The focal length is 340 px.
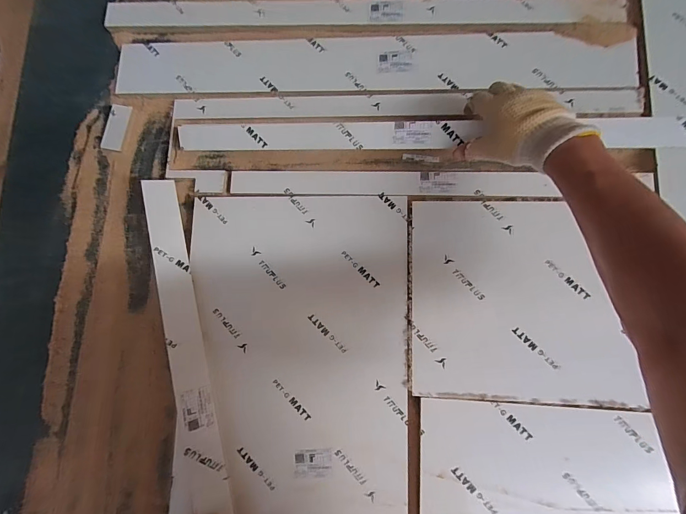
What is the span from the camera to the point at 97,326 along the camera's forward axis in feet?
1.87

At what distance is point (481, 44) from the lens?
546mm

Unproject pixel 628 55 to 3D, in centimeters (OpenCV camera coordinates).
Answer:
(44.0, -31.1, 51.8)

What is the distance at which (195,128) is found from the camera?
21.78 inches

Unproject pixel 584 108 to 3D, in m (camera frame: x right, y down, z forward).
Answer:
(0.369, -0.228, 0.515)

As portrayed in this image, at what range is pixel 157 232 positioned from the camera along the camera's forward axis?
524 mm

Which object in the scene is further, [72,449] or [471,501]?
[72,449]

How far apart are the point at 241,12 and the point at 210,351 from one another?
1.929 ft

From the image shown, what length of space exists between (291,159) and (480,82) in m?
0.33

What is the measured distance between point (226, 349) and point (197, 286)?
10.8 centimetres

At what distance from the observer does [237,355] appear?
0.52m

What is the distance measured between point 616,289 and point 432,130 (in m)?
0.30

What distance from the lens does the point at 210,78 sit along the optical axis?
0.59 meters

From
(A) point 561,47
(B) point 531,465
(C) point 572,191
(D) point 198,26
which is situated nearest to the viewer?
(C) point 572,191

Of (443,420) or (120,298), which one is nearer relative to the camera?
(443,420)

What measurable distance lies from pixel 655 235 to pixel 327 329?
1.292 ft

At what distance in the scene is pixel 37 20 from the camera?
0.64m

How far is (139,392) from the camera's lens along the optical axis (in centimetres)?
54.6

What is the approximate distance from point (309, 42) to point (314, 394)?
0.58 metres

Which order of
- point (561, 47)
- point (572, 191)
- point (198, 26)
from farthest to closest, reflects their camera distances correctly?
point (198, 26)
point (561, 47)
point (572, 191)

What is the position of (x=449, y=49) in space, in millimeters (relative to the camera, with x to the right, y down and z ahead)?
(174, -339, 550)

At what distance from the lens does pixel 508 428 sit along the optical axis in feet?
1.54
